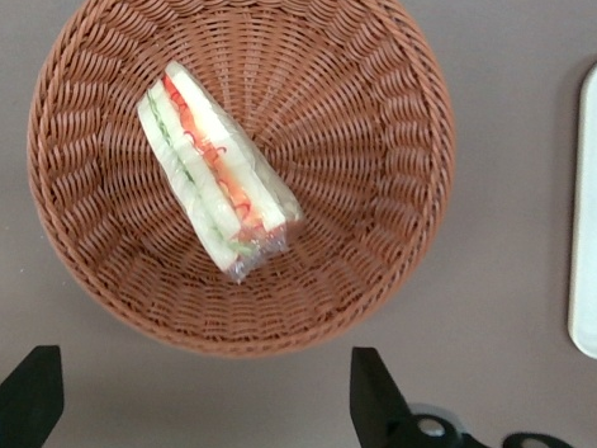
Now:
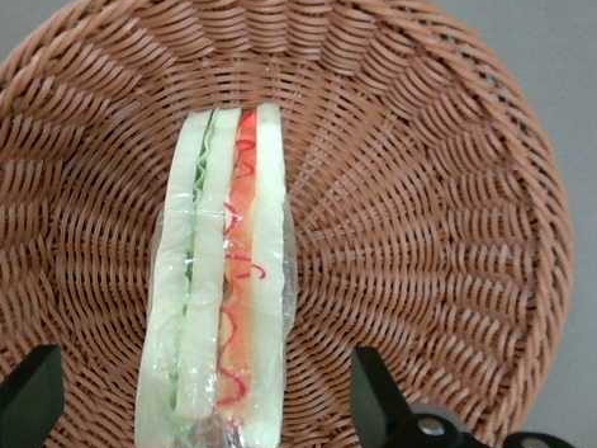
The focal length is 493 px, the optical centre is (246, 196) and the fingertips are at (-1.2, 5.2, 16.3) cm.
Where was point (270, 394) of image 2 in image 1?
[261, 196]
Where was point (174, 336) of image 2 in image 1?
[203, 211]
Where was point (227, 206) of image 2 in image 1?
[185, 132]
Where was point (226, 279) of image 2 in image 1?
[210, 168]
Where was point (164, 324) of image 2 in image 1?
[193, 209]
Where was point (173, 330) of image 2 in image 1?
[200, 209]
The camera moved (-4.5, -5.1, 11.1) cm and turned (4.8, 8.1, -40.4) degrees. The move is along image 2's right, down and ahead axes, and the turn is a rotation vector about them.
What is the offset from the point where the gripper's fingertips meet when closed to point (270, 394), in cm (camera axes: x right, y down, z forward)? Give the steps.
Same point in image 1: (261, 196)
Lens distortion: small
With the camera's turn undone = (261, 196) rotated by (-4.8, -8.1, 40.4) degrees = (179, 220)
Parallax in y = 220 - 394 = -174 px
Pixels from centre = 220 - 196 = 24 px
Depth = (focal length · move down - pixels from centre · move ahead) / parallax = (493 · (-5.1) - 24 · 11.1) / (-174) = (-2514.3 - 266.4) / (-174) = -2780.7 / (-174) = 16.0 cm
Right of the camera = (x - centre x) · depth / focal length = (270 - 246) · 16.0 / 493 = 0.8 cm
Down from the camera = (y - centre y) · depth / focal length = (394 - 196) · 16.0 / 493 = 6.4 cm
Offset = (right, down, depth) - fingertips = (0.8, 6.4, 16.0) - (-1.2, 5.2, 16.3) = (2.0, 1.2, -0.3) cm
Between the fingers? maybe
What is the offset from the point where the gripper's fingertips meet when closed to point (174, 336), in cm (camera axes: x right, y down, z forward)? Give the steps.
Same point in image 1: (203, 211)
Lens distortion: small
With the camera's turn undone = (203, 211) rotated by (-4.8, -8.1, 40.4) degrees = (123, 194)
Parallax in y = 194 - 336 = -142 px
Pixels from centre = 194 - 196 = -2 px
Depth = (focal length · move down - pixels from centre · move ahead) / parallax = (493 · (-5.1) - (-2) · 11.1) / (-142) = (-2514.3 - (-22.2)) / (-142) = -2492.1 / (-142) = 17.6 cm
Right of the camera = (x - centre x) · depth / focal length = (174 - 246) · 17.6 / 493 = -2.6 cm
Down from the camera = (y - centre y) · depth / focal length = (336 - 196) · 17.6 / 493 = 5.0 cm
Offset = (right, down, depth) - fingertips = (-2.6, 5.0, 17.6) - (-1.2, 5.2, 16.3) = (-1.4, -0.2, 1.3) cm
Between the fingers? maybe
